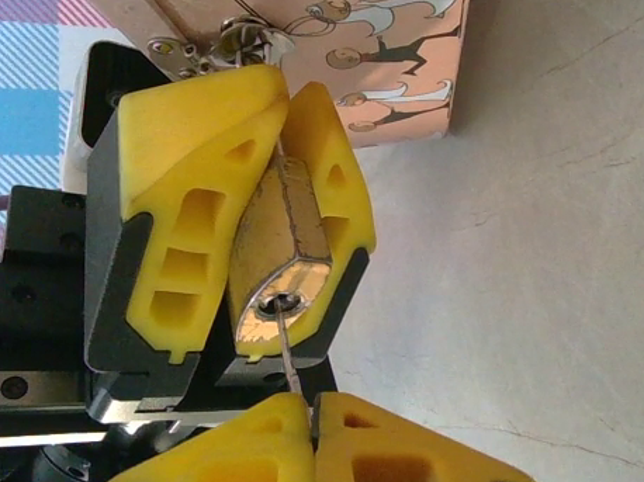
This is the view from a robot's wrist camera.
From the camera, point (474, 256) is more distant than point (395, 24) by 94 millimeters.
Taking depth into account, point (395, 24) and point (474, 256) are 120 millimeters apart.
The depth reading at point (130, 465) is 173 millimeters.
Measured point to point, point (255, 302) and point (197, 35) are 73 millimeters apart.
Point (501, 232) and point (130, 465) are 153 millimeters apart.
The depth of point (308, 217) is 102 millimeters.
